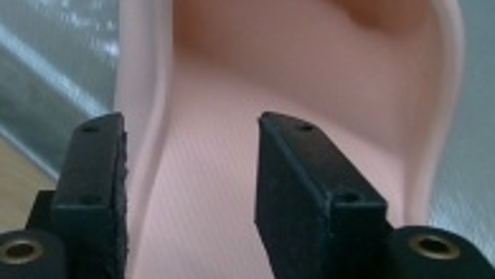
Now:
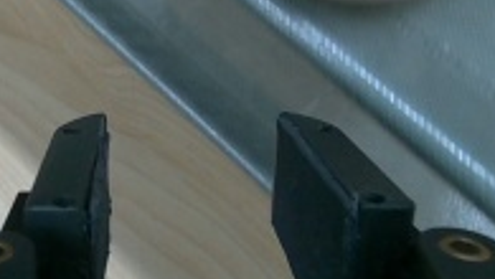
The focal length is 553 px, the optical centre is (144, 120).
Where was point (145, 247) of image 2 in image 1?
out of view
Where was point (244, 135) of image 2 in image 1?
hidden
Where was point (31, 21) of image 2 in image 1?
out of view
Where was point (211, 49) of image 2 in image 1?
[66, 116]
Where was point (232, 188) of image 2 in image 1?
hidden
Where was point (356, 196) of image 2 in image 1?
on the gripper
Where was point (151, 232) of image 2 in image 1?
hidden
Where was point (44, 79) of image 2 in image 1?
out of view
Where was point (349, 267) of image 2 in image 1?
on the gripper
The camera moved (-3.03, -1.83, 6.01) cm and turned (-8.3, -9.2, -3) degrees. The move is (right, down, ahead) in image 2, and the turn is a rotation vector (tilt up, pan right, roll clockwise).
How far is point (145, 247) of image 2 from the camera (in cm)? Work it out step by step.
Same point in image 1: out of view, so can't triangulate
Estimated depth ≈ 30.8 cm
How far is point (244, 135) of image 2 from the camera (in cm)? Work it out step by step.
Same point in image 1: hidden, so can't triangulate
Estimated depth ≈ 31.4 cm
